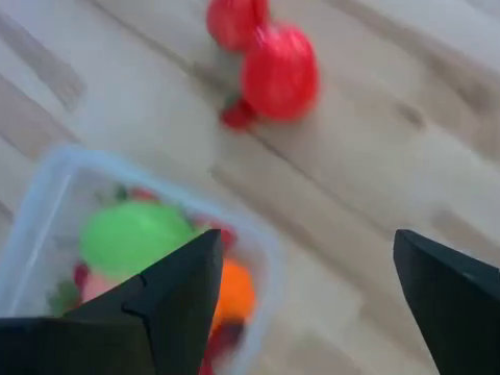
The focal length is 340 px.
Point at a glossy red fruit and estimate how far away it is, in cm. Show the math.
Location: (235, 16)
Opposite edges: (207, 26), (260, 26)
Size in pixels = 260 - 207 = 53 px
True size ≈ 3.9 cm
Distance = focal length · true size / size in pixels = 340 · 3.9 / 53 = 25.0 cm
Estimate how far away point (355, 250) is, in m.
0.252
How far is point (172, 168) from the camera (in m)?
0.272
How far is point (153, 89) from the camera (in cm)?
27.8
